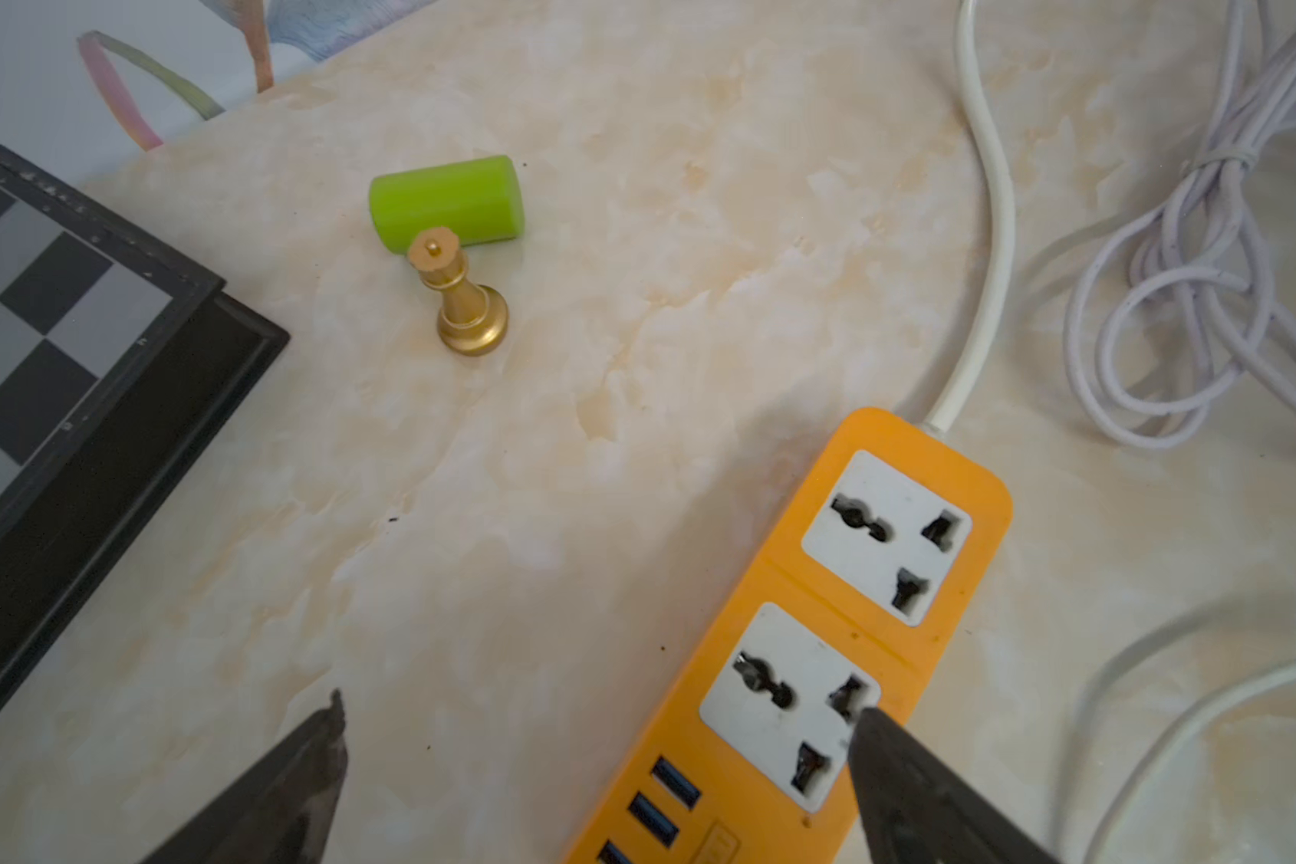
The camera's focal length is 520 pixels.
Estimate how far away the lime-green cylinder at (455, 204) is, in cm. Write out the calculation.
Real size ≈ 5.9 cm
Endpoints: (373, 219), (520, 194)
Size in pixels = √((520 - 373)² + (219 - 194)²) = 149 px
Depth = focal length × real size / size in pixels = 520 × 5.9 / 149 = 20.6 cm
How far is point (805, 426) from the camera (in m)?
0.184
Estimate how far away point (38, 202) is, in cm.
21.8
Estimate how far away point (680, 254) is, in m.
0.214
